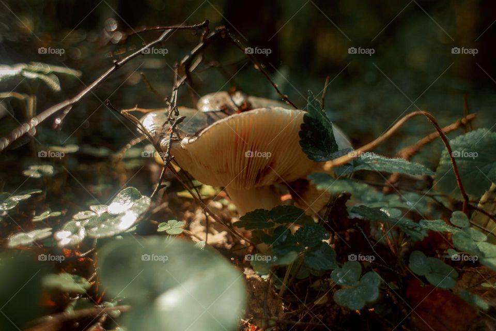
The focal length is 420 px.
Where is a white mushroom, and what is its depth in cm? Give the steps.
Position in the image: (245, 149)
Edge pixels: (147, 114), (328, 196)
Size in the image = sqrt((328 - 147)^2 + (196 - 114)^2) = 199 px
Physical size: about 10.3 cm
Distance from the camera = focal length * physical size / size in the image = 420 * 10.3 / 199 = 21.7 cm
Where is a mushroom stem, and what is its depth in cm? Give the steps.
Position in the image: (253, 198)
Edge pixels: (231, 198), (280, 198)
Size in the image = 280 - 231 = 49 px
Physical size: about 2.8 cm
Distance from the camera = focal length * physical size / size in the image = 420 * 2.8 / 49 = 24.0 cm
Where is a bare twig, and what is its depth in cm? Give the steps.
Position in the image: (424, 141)
Edge pixels: (383, 190), (475, 114)
Size in the image = sqrt((475 - 383)^2 + (190 - 114)^2) = 119 px
Physical size: about 7.6 cm
Distance from the camera = focal length * physical size / size in the image = 420 * 7.6 / 119 = 26.8 cm
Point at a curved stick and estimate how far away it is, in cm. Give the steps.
Position in the image: (389, 134)
Edge pixels: (325, 162), (453, 157)
Size in the image = sqrt((453 - 325)^2 + (162 - 157)^2) = 128 px
Physical size: about 5.9 cm
Distance from the camera = focal length * physical size / size in the image = 420 * 5.9 / 128 = 19.4 cm
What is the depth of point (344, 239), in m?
0.205
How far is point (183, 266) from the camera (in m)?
0.142
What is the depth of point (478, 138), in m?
0.202
